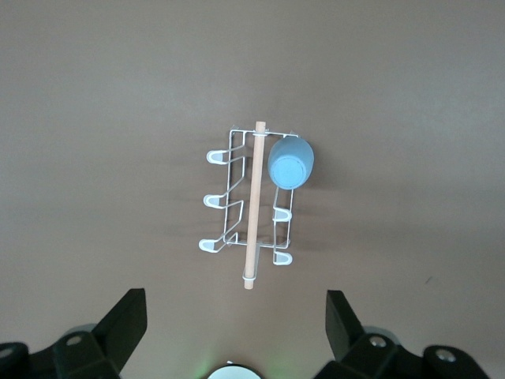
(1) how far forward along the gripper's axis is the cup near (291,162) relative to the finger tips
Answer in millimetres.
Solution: ~284 millimetres
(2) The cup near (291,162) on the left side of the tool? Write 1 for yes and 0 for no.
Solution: 0
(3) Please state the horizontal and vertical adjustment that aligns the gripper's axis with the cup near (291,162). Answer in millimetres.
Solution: right: 62 millimetres and up: 82 millimetres
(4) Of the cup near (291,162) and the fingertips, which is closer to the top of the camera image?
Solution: the cup near (291,162)
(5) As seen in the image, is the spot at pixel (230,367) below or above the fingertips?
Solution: below
